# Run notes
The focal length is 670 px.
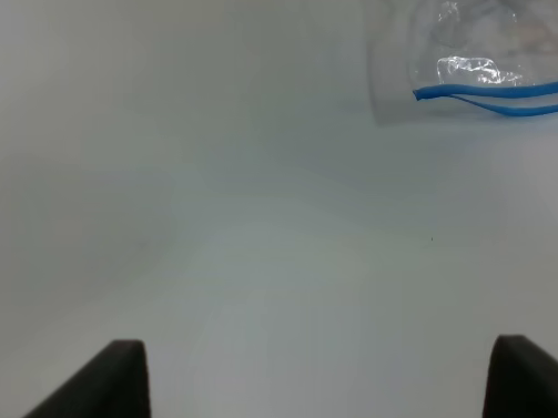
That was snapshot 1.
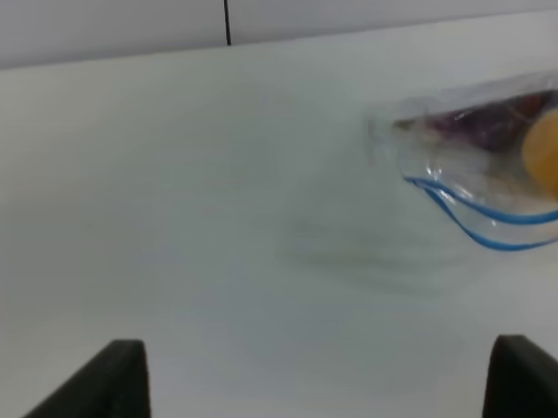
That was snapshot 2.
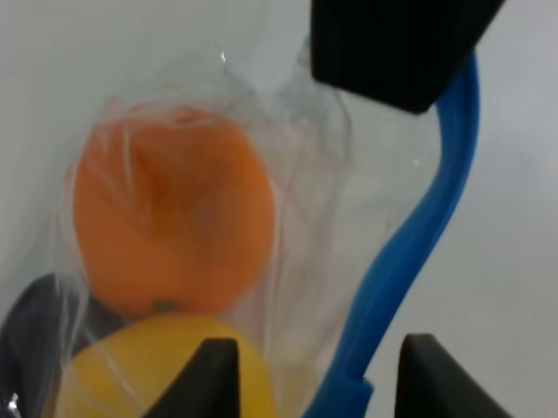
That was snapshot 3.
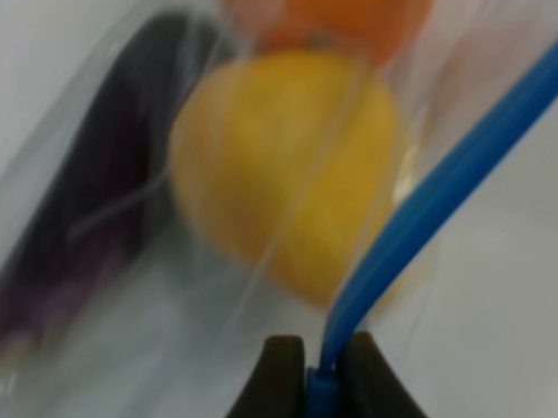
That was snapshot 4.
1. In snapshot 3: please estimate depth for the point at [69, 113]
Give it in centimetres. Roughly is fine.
31
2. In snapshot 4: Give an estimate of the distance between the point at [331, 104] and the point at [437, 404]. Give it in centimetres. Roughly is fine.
11
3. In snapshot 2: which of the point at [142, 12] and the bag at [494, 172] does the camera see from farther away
point at [142, 12]
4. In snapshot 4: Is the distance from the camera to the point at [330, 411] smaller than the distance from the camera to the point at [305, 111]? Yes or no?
Yes
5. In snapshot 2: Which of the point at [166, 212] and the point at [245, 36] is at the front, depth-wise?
point at [166, 212]
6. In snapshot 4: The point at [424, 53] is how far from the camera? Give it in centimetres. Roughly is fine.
26
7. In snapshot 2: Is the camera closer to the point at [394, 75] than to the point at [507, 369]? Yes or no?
No
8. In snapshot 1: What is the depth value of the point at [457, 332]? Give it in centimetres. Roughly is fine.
38
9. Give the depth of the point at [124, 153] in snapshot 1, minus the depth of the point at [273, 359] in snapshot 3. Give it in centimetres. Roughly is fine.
22
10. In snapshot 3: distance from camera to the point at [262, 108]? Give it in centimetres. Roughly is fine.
27
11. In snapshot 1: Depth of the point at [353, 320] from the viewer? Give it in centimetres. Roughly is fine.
39
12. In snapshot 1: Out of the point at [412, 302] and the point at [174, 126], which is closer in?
point at [412, 302]
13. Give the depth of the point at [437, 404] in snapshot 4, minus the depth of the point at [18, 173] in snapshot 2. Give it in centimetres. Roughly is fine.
-38
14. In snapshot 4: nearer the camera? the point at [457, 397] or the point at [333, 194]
point at [457, 397]
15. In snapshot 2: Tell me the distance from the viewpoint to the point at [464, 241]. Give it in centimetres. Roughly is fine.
53
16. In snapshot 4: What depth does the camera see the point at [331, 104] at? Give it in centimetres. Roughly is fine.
25
